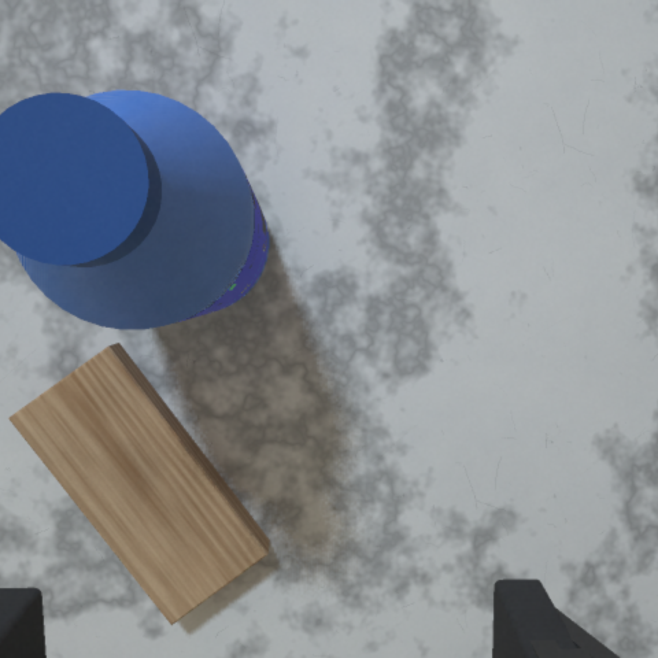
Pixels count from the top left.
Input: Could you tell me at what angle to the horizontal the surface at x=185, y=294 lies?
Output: 65°
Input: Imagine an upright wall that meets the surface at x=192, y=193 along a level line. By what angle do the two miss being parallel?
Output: 25°
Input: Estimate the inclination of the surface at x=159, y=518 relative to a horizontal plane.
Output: 0°
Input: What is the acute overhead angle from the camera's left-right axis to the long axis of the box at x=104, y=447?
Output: 54°
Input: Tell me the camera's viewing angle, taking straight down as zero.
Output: 4°
